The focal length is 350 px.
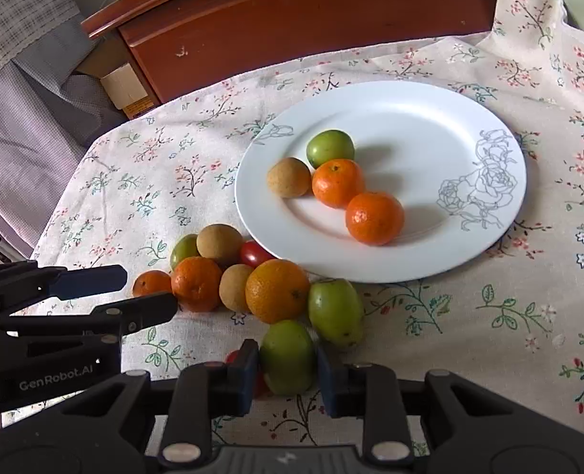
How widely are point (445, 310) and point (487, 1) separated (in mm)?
345

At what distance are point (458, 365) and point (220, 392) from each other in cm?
11.6

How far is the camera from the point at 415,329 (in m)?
0.167

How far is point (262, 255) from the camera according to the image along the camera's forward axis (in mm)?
209

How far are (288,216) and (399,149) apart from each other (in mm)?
98

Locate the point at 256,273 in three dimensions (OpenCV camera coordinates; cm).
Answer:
(-1.8, 1.8, 17.9)

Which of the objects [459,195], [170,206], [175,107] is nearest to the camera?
[459,195]

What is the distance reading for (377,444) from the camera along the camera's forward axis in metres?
0.058

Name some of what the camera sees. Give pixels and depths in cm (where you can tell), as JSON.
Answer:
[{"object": "green fruit", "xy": [289, 358], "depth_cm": 13.0}, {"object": "white plate", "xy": [414, 101], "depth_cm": 26.9}, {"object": "small red fruit", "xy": [258, 381]}]

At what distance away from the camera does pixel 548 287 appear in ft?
0.500

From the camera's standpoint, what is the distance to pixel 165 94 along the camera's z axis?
1.322 ft

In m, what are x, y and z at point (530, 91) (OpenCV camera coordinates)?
(0.221, -0.140, 0.256)

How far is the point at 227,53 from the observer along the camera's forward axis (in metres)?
0.362

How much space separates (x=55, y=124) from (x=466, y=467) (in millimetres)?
644

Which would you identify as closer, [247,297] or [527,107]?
[247,297]

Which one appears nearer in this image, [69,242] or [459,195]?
[459,195]

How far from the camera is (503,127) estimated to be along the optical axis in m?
0.218

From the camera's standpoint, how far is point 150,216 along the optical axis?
11.46 inches
